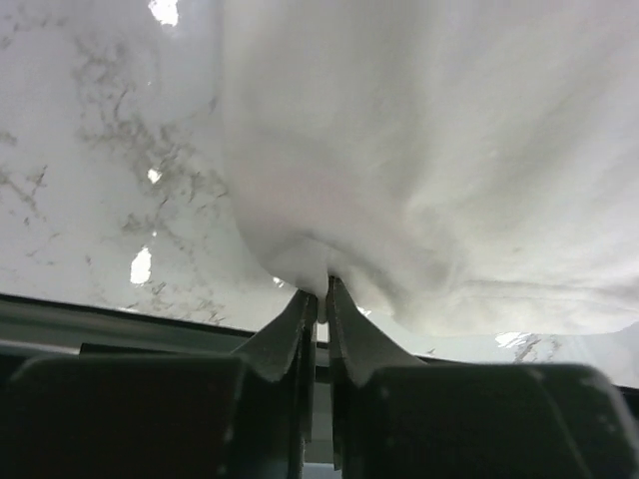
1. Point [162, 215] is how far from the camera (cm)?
roughly 12.0 cm
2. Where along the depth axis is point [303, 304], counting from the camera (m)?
roughly 0.115 m
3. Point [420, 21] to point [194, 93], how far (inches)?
roughly 2.2 in
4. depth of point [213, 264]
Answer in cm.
roughly 13.8 cm
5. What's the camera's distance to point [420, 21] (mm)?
roughly 86 mm
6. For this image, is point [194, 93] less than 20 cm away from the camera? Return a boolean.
true
